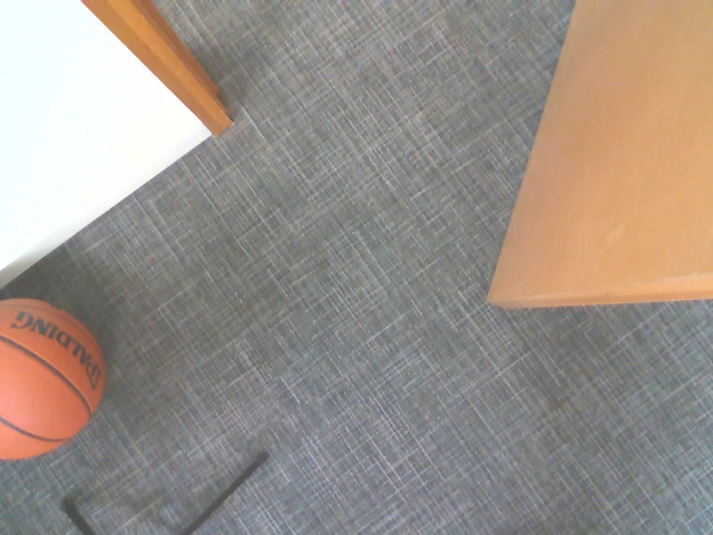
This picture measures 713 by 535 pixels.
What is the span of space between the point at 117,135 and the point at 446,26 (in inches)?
21.92

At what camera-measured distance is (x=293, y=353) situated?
1.102 metres

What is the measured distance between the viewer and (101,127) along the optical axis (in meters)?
0.902

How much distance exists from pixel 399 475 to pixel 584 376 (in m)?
0.336

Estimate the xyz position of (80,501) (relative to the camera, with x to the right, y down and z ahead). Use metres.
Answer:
(-0.448, 0.388, 1.103)

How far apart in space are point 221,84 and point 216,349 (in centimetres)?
43.9

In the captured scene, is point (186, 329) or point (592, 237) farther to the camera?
point (186, 329)

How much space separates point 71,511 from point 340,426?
447mm

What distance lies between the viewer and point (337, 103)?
1.120 m

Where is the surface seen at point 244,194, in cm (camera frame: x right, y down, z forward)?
(-18.7, -11.0, 111.7)

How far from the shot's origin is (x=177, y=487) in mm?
1098

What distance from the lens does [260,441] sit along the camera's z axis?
109.7cm

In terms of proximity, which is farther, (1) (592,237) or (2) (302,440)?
(2) (302,440)

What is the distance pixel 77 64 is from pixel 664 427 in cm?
98.6

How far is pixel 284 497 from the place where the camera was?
1.092 metres

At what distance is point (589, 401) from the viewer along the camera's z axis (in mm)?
1084

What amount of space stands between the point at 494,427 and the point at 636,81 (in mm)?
660

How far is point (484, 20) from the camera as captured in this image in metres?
1.127

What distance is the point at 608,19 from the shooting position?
31.33 inches

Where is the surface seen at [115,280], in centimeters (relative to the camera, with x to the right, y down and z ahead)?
(-39.9, 3.2, 111.9)

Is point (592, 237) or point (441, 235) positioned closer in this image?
point (592, 237)
